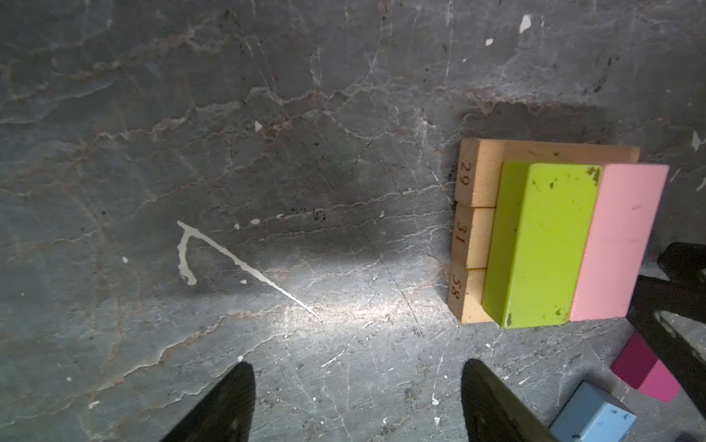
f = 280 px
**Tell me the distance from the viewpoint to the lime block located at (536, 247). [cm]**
The camera is 10.2 cm from the lime block located at (536, 247).

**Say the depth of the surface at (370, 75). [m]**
Close to 0.107 m.

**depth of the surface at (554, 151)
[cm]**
About 11.0 cm from the camera.

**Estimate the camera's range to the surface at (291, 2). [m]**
Estimated at 0.098 m.

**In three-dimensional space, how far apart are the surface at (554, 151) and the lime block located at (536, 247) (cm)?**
It comes to 3.8 cm.

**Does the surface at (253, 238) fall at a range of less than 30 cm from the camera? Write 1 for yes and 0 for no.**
1

